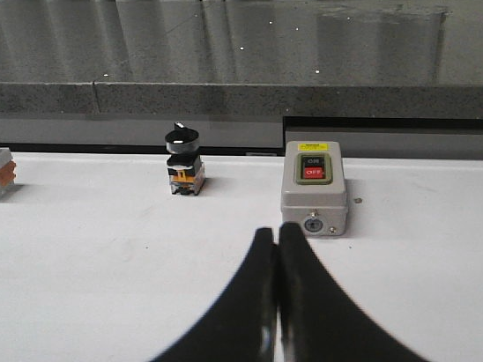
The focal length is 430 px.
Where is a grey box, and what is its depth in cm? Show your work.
Position in the image: (314, 188)
Endpoints: (281, 188), (345, 188)
Size in the image = 345 - 281 = 64 px
Real size: about 5.6 cm
Distance from the camera = focal length * real size / size in the image = 430 * 5.6 / 64 = 37.6 cm
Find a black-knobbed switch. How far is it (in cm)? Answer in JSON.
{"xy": [184, 164], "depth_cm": 44.6}
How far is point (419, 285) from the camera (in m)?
0.341
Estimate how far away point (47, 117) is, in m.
0.546
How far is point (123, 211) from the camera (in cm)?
44.2
